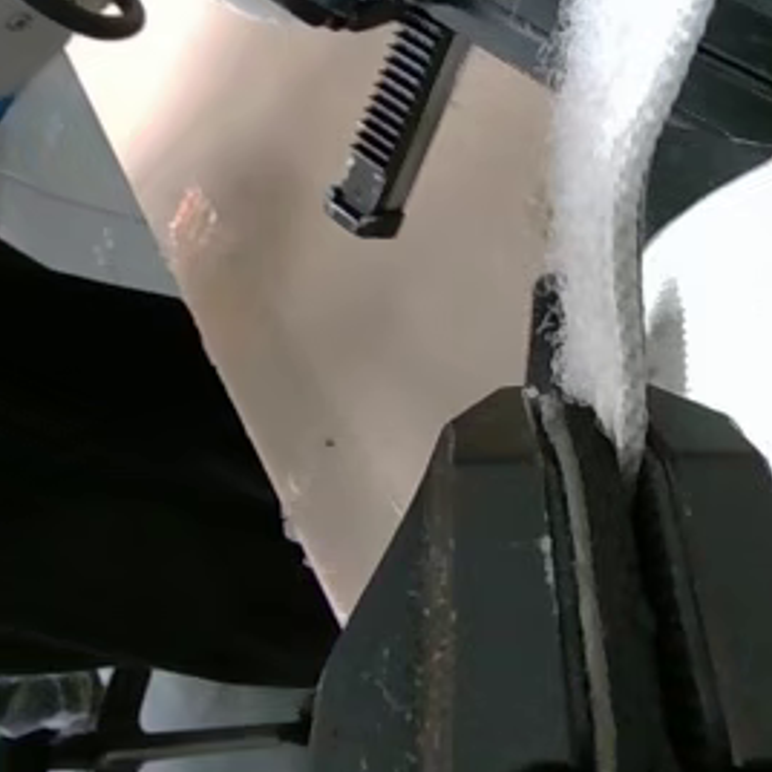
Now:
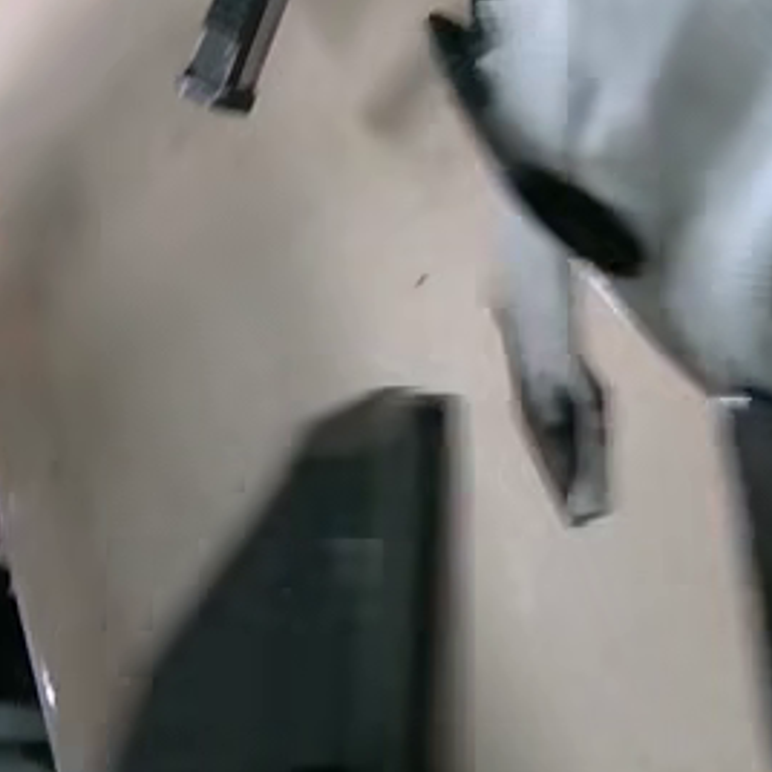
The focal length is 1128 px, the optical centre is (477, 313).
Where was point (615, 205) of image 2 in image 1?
moved
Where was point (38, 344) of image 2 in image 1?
[284, 329]
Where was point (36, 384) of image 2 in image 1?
[289, 369]
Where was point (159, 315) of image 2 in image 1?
[403, 280]
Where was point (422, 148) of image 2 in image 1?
hidden
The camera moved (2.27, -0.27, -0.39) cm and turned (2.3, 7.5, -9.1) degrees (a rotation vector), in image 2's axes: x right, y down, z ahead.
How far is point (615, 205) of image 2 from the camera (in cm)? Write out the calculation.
In image 1: it moved, so can't triangulate
Depth ≈ 9.0 cm
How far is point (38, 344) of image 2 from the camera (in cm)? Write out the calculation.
In image 1: (284, 329)
Lens distortion: small
Corrected for the turn = (284, 329) rotated by (-2.3, -7.5, 9.1) degrees = (124, 332)
Shift in x = 124 - 38 = 86 px
Pixels from centre = 124 - 477 = -353 px
Depth = (focal length * move right - pixels from centre * move ahead) / shift = (1128 * 2.27 - (-353) * (-0.39)) / 86 = (2560.56 - 137.67) / 86 = 2422.89 / 86 = 28.2 cm
